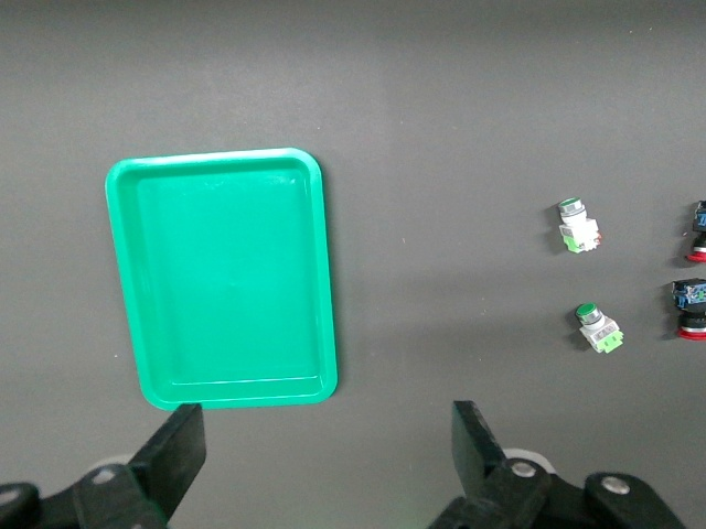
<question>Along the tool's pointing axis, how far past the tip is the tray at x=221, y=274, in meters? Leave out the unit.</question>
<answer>0.403</answer>
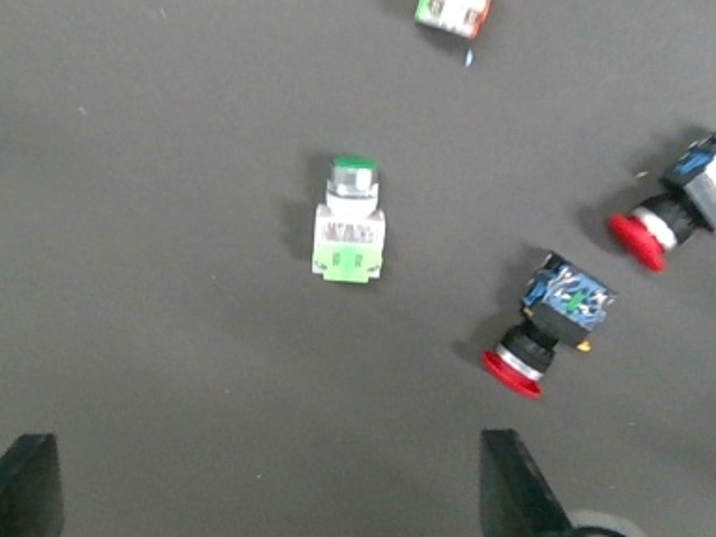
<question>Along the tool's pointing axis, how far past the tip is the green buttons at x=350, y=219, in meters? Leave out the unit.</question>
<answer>0.218</answer>
